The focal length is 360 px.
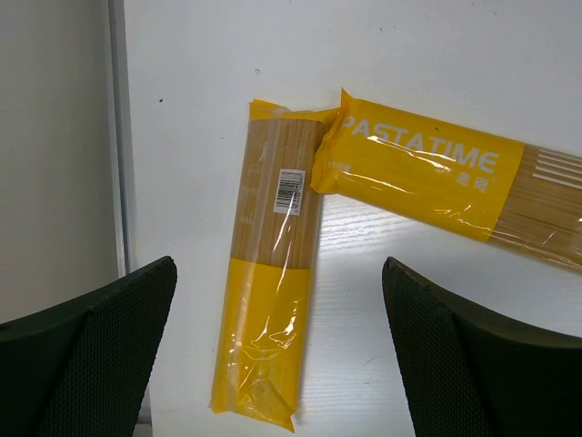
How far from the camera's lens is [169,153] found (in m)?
0.384

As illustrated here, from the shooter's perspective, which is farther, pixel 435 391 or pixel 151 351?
pixel 151 351

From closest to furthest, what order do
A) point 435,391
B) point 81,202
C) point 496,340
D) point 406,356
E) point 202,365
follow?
point 496,340, point 435,391, point 406,356, point 202,365, point 81,202

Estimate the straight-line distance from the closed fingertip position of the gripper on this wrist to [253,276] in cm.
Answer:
16.7

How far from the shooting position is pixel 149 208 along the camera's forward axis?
0.388 metres

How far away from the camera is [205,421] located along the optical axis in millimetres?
356

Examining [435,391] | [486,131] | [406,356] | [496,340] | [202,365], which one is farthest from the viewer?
[202,365]

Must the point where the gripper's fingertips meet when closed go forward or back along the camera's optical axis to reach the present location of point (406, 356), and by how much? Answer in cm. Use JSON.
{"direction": "back", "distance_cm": 3.6}

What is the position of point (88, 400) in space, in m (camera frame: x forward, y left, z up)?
(0.085, 0.049, -0.043)

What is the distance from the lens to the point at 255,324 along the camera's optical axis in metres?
0.311

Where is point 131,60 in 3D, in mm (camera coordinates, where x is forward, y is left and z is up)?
(405, 183, 184)

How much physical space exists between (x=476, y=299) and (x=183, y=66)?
1.206ft

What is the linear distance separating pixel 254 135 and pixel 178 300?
0.614 feet

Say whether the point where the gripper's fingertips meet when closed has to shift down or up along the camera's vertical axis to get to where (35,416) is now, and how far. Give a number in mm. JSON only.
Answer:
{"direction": "down", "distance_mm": 22}

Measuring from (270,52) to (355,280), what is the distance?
0.239 meters

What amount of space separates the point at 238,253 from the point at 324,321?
0.100 meters

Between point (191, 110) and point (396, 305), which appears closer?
point (396, 305)

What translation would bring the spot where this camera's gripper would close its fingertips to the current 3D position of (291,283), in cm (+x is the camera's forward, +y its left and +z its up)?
(16.0, -0.6, -3.7)

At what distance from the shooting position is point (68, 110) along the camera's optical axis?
391 mm

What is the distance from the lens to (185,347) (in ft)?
1.203

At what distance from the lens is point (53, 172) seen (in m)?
0.366

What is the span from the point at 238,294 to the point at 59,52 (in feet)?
1.092

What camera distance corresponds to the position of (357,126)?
30.4cm

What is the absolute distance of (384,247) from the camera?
315mm

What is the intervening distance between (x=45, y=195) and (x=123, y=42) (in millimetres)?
200

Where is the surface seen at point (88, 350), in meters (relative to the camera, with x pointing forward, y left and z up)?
(0.085, 0.049, -0.031)
